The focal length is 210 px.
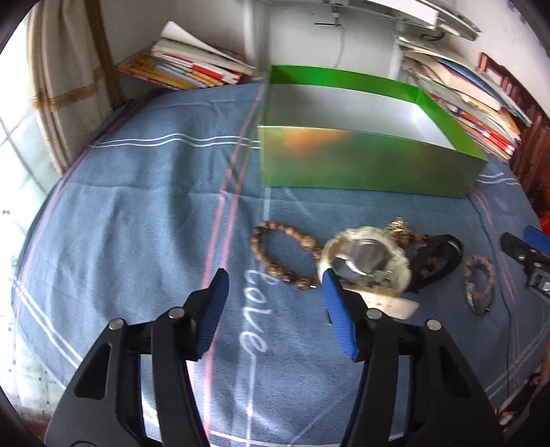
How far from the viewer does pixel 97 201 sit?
0.702ft

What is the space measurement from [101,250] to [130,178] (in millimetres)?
109

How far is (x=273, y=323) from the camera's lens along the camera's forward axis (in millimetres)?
145

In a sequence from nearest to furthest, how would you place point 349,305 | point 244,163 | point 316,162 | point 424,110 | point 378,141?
1. point 349,305
2. point 378,141
3. point 316,162
4. point 244,163
5. point 424,110

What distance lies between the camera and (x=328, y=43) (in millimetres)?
383

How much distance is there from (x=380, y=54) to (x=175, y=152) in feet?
1.810

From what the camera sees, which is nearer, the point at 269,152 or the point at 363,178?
the point at 269,152

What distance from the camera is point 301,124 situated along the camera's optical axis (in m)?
0.286

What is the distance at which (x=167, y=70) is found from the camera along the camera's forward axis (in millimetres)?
331

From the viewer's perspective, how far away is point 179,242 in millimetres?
182

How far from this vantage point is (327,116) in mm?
301

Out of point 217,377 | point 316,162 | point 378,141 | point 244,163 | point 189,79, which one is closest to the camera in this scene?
point 217,377

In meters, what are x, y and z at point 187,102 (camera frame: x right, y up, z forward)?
(-0.173, 0.237, 0.347)

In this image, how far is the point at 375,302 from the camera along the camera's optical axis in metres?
0.113

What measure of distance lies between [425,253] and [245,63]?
1.666ft

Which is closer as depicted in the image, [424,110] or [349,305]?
[349,305]

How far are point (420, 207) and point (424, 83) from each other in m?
0.269

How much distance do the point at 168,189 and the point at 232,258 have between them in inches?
4.55

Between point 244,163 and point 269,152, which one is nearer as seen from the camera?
point 269,152

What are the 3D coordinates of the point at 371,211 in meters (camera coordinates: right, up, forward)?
(0.098, 0.012, 0.202)

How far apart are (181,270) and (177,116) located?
28.7cm

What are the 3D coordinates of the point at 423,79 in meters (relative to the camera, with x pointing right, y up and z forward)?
(0.284, 0.271, 0.261)

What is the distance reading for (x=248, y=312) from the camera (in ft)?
0.492
